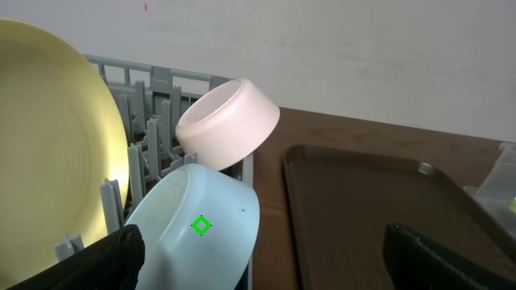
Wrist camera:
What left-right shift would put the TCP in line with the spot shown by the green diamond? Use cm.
left by 3.2

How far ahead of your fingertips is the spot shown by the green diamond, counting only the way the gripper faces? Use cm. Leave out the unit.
4.2

